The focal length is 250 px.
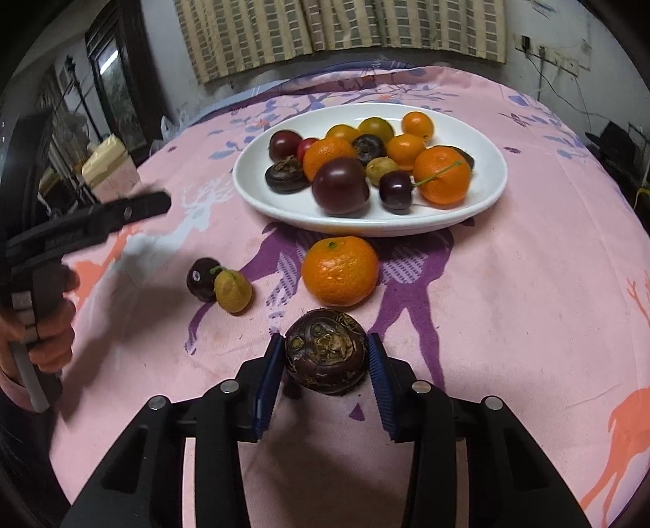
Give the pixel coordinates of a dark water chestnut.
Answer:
(325, 351)

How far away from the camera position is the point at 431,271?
5.78 inches

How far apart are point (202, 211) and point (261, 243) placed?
106 mm

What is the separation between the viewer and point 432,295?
13.8cm

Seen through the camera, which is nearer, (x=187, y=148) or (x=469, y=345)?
(x=469, y=345)

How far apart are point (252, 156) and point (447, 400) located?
0.260 meters

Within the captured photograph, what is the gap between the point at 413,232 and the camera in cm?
14.2

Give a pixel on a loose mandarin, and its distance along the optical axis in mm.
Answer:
(340, 271), 128 mm

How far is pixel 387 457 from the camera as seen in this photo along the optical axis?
0.091m

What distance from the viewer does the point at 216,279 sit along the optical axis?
0.484ft

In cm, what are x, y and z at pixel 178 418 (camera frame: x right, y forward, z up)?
(-4.9, 6.2, -4.7)

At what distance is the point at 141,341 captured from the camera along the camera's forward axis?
15.1 centimetres

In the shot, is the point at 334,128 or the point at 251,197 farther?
the point at 334,128

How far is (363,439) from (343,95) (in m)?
0.529

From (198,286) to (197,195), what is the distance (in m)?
0.164

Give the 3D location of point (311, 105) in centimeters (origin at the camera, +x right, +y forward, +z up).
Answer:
(-2.8, 39.7, 32.8)

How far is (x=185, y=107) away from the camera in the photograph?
1113 mm

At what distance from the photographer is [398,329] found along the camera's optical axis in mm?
131

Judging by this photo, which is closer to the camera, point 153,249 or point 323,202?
point 323,202
